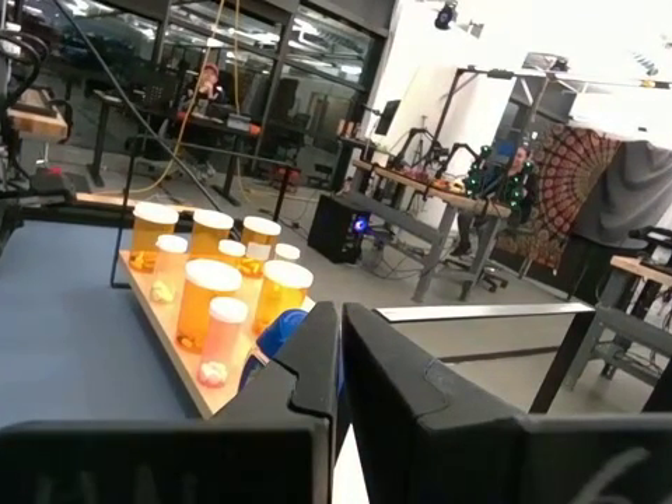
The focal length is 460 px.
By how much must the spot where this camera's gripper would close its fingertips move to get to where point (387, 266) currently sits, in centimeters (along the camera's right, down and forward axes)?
(44.5, 11.2, 402.4)

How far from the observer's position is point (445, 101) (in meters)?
3.81

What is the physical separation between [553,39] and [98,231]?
4.33 metres

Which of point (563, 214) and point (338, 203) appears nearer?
point (563, 214)

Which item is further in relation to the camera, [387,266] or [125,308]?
[387,266]

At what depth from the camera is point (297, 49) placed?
429.9cm

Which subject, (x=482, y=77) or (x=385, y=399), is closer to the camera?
(x=385, y=399)

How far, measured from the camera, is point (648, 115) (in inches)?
148.23

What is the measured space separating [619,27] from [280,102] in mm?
2908

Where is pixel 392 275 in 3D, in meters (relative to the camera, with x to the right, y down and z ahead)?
(0.484, 0.199, 4.021)

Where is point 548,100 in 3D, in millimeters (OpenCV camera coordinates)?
(1818, -1309, 4027)

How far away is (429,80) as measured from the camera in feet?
12.52

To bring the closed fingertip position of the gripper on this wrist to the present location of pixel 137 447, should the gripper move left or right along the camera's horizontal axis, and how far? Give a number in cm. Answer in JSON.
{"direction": "left", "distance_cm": 1.8}

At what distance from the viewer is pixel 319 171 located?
15.311ft

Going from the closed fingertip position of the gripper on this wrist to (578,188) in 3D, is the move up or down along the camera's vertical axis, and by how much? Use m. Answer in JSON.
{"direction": "up", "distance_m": 0.457}

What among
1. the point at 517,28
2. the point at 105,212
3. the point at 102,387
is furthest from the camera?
the point at 517,28

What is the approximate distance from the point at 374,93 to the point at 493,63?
109.2 centimetres

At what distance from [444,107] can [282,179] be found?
169.8 cm

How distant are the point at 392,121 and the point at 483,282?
5.206ft

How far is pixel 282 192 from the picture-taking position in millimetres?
4561

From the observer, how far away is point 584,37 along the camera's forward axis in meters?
3.87

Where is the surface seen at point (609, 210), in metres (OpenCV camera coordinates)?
(1.744, -0.265, 3.019)

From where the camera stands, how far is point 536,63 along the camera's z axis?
4024 millimetres

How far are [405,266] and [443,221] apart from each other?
3.143ft

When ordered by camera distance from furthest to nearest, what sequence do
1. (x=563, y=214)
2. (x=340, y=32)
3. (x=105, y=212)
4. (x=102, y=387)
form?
(x=340, y=32), (x=563, y=214), (x=105, y=212), (x=102, y=387)

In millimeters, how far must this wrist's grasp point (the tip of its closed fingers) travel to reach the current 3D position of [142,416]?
284

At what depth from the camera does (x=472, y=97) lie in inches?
148.61
